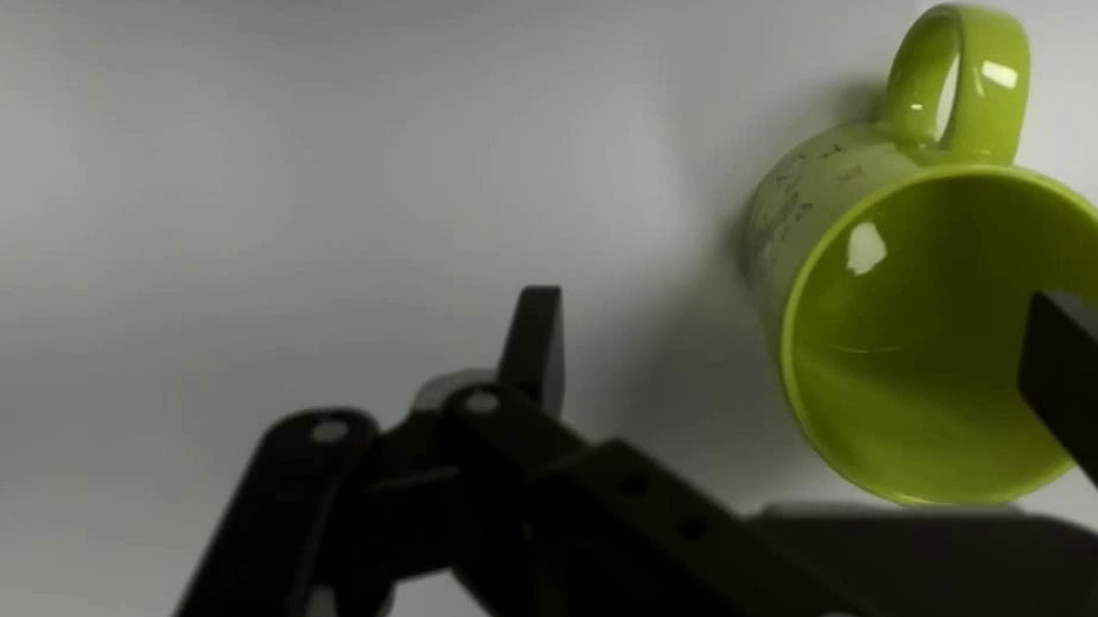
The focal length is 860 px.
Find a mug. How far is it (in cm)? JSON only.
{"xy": [926, 324], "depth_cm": 29.0}
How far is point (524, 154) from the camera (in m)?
0.289
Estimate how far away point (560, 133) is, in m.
0.288
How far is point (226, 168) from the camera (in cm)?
29.3
